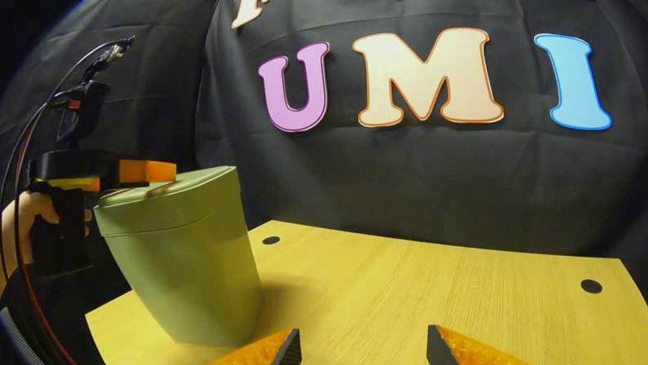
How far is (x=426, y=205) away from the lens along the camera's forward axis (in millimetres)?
633

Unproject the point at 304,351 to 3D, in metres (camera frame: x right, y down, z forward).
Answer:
(-0.037, 0.268, 0.311)

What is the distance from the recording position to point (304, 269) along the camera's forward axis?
57.2 cm

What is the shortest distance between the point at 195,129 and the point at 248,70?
370mm

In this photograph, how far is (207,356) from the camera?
30.4 cm

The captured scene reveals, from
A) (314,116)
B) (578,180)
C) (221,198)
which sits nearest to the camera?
(221,198)

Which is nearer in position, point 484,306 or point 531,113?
point 484,306

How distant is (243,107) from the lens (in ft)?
2.875

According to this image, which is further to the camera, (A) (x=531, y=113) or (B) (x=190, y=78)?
(B) (x=190, y=78)

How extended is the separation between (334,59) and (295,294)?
26.87 inches

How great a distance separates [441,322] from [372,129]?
0.530 metres

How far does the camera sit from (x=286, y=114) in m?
0.820

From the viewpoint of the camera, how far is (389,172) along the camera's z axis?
0.673 metres

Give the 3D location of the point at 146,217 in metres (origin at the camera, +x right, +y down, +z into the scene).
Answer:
(-0.203, 0.032, 0.253)

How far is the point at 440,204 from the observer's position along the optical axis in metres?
0.611

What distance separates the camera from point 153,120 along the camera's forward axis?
874mm

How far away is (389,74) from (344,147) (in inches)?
10.09

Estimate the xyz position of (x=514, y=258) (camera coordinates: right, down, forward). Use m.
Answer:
(0.436, 0.179, 0.480)

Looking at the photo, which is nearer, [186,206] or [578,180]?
[186,206]

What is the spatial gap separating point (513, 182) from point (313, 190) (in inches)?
22.04

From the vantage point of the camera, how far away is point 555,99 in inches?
15.85

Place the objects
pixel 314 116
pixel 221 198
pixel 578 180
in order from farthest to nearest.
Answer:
1. pixel 314 116
2. pixel 578 180
3. pixel 221 198

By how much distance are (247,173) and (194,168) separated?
28.6 cm
